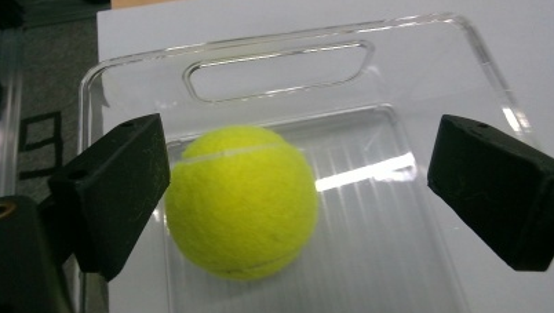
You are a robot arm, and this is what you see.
- From where this photo was taken, how far away is the yellow tennis ball?
- 106 mm.
